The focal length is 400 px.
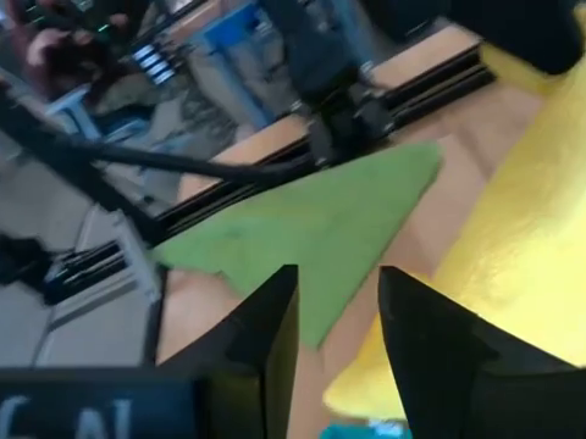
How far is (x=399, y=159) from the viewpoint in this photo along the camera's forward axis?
53.0 centimetres

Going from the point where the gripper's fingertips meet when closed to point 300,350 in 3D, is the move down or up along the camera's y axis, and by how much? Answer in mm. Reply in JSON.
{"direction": "down", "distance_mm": 126}

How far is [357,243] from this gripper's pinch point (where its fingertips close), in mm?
382

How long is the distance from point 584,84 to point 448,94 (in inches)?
19.32

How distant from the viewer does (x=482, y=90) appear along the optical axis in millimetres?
544

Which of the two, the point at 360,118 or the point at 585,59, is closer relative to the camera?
the point at 585,59

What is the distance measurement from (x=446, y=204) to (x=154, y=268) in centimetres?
44.1

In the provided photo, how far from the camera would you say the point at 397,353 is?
91mm

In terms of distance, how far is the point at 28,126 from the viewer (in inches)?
20.18

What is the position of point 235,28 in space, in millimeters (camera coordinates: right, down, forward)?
(-239, -793, 1653)

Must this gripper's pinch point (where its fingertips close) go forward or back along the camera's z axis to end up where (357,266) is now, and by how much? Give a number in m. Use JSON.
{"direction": "forward", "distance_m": 0.356}

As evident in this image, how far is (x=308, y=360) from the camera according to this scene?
1.394ft

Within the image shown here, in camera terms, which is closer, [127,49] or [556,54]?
[556,54]

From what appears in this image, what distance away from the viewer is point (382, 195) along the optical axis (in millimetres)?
507

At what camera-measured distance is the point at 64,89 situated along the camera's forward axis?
1.92 metres

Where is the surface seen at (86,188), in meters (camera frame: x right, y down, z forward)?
(-0.291, -0.044, 0.571)

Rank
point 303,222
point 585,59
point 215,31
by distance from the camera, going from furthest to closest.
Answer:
point 215,31 → point 303,222 → point 585,59

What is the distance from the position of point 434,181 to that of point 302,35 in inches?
9.49

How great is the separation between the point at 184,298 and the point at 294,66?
35.9cm

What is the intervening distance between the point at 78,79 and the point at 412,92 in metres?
1.85

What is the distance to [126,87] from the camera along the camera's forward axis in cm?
199.5

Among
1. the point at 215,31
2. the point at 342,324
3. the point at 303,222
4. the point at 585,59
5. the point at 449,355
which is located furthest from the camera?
the point at 215,31

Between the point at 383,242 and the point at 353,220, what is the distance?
0.06m

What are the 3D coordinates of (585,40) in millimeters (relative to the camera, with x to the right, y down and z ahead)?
(82, -50, 107)

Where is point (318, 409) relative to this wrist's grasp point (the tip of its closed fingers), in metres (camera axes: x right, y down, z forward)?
(0.009, 0.167, 0.277)

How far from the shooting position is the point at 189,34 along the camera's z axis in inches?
63.12

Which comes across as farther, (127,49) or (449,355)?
(127,49)
